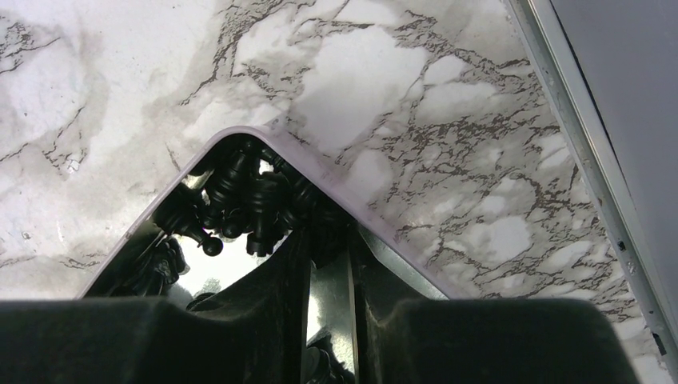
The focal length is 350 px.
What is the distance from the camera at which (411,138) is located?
0.490 feet

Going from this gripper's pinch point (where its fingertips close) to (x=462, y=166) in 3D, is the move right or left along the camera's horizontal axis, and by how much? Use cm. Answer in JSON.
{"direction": "right", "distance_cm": 5.9}

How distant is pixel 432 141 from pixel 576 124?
0.115 m

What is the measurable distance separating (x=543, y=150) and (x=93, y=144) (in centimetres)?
19.4

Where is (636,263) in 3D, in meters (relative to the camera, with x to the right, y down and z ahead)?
(0.195, 0.046, 0.226)

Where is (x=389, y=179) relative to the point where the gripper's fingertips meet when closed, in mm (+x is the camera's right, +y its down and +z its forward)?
(27, -25, 3)

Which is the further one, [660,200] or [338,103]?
[660,200]

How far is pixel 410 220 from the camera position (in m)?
0.156

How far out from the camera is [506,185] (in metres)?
0.155

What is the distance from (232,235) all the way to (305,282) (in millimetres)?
41

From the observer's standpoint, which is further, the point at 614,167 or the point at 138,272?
the point at 614,167

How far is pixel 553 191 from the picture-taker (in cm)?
15.6

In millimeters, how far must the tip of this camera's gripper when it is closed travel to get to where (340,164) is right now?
32

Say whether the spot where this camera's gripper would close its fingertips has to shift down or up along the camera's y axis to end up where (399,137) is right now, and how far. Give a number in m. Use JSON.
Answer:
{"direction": "up", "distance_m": 0.043}

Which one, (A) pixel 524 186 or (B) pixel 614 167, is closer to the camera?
(A) pixel 524 186

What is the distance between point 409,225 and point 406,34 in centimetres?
8.1

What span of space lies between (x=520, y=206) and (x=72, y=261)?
0.670 ft

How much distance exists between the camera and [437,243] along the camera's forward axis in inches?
6.26

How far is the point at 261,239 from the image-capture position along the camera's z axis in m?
0.142

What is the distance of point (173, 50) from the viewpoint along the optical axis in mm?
139

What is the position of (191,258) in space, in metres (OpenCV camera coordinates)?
(-0.068, 0.029, 0.156)

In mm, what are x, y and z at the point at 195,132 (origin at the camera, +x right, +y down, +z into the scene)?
(-61, -26, 146)

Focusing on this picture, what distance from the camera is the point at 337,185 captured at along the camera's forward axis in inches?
5.91

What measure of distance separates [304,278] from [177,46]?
0.105m

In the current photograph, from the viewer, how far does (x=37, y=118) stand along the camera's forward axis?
142mm
